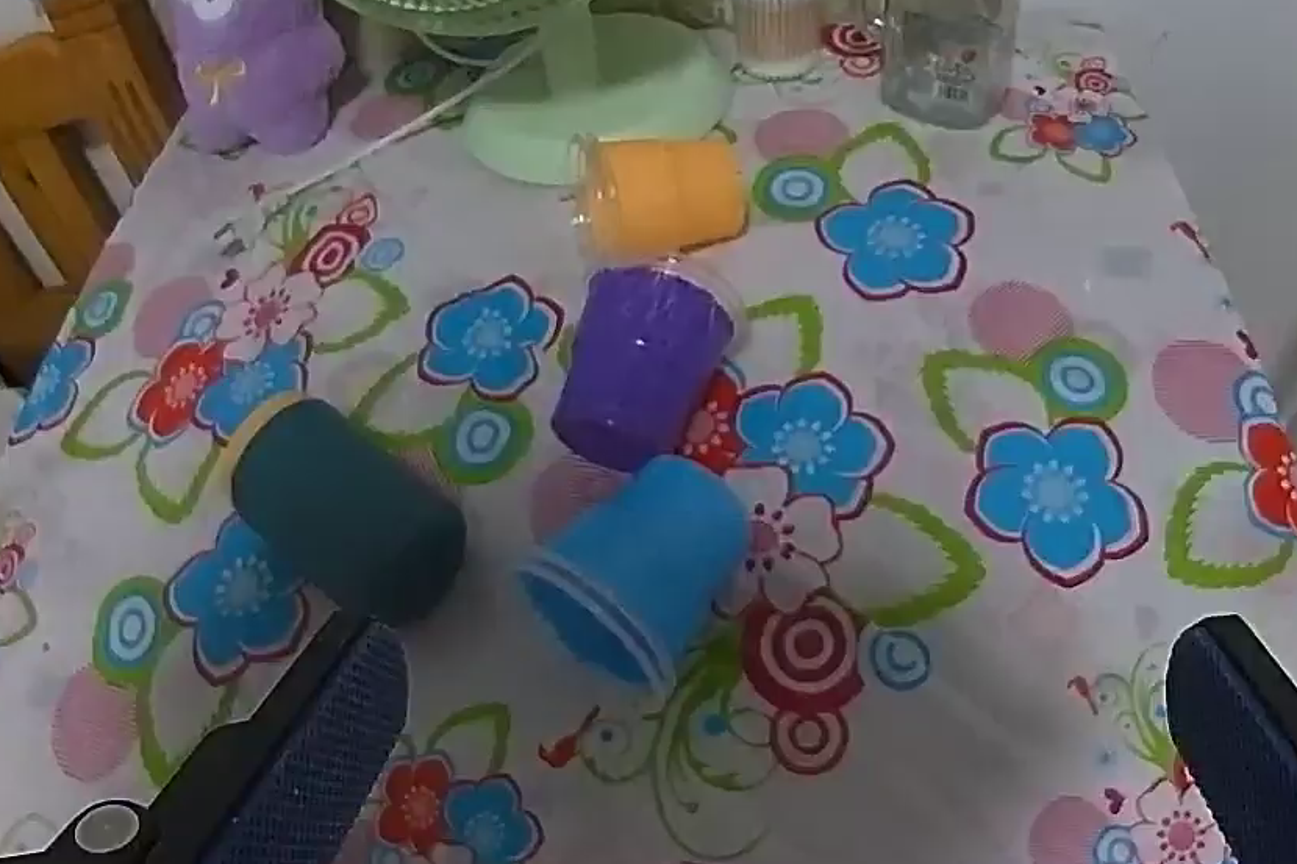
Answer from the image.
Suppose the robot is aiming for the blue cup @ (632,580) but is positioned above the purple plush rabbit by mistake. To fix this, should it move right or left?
right

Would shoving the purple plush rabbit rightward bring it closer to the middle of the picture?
yes

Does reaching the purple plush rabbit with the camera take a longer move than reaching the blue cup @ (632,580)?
yes

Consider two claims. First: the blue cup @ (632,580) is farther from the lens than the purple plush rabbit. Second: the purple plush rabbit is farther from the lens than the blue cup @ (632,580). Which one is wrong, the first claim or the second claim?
the first claim

